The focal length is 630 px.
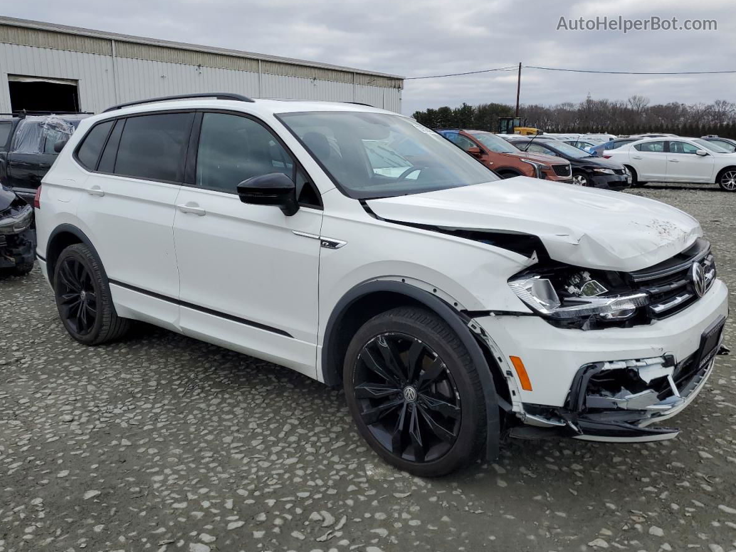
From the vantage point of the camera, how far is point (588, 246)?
99.5 inches

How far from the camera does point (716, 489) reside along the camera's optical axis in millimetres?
2837

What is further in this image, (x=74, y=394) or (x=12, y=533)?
(x=74, y=394)

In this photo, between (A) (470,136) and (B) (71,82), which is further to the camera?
(B) (71,82)

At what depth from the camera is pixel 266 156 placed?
3.48 metres

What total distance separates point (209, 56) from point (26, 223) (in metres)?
24.4

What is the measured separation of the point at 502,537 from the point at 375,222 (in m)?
1.44

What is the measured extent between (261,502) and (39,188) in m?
3.51

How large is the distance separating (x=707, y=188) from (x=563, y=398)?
19.1 meters

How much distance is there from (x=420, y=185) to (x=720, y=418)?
82.4 inches

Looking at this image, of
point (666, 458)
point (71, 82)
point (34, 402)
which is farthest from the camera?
point (71, 82)

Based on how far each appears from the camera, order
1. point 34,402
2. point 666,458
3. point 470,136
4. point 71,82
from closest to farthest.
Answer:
1. point 666,458
2. point 34,402
3. point 470,136
4. point 71,82

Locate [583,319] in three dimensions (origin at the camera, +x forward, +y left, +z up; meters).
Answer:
(2.49, -0.85, -0.17)

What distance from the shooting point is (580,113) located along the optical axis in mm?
74003

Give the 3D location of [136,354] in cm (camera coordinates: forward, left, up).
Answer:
(457, 168, -57)

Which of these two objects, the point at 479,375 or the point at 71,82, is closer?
the point at 479,375

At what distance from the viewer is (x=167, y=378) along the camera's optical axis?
13.6 feet

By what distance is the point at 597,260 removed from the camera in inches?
99.5

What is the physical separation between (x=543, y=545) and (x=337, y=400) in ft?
5.31

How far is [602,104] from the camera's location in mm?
73787

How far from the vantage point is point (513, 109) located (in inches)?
2743

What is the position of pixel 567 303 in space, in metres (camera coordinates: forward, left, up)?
(2.53, -0.80, -0.11)

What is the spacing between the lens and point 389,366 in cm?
291
